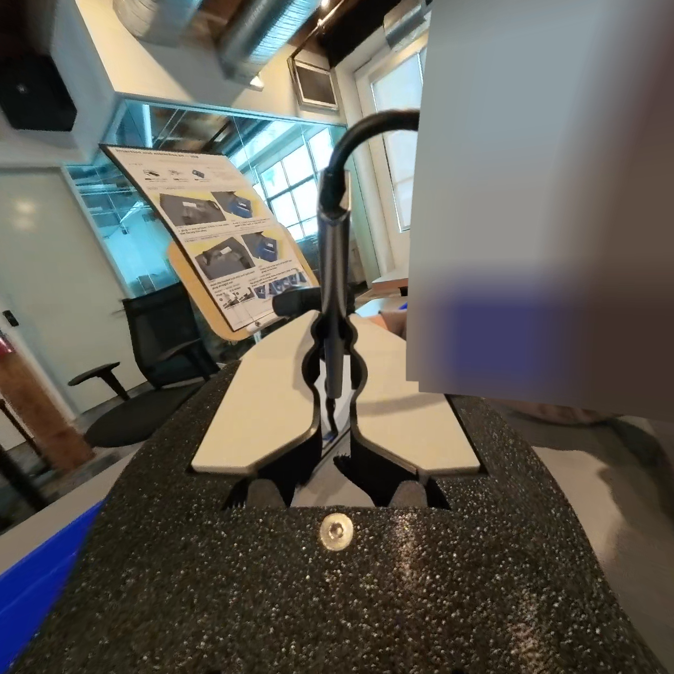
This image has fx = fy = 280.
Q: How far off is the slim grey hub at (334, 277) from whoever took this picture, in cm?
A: 10.3
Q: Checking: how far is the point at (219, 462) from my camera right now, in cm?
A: 6.4
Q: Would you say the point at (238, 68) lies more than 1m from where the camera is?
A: yes
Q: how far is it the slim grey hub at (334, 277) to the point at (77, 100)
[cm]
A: 401.5
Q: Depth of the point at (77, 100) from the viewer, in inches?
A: 101.0
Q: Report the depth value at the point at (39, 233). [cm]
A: 279.6
